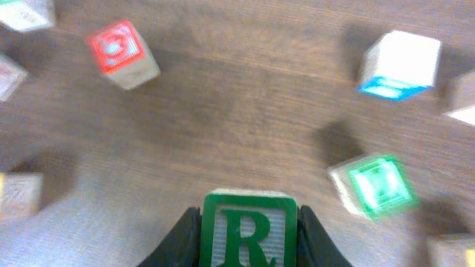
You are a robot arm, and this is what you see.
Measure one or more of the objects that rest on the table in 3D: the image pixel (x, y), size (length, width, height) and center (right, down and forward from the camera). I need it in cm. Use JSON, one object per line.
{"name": "wooden toy block", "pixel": [375, 186], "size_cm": [6.0, 3.6, 3.2], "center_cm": [9.5, 3.2, 15.8]}
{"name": "blue and white block", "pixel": [401, 65], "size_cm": [7.1, 4.1, 3.2], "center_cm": [12.4, -4.6, 17.0]}
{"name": "wooden toy block", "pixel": [122, 55], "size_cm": [3.4, 3.4, 3.1], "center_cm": [-8.0, -5.6, 17.7]}

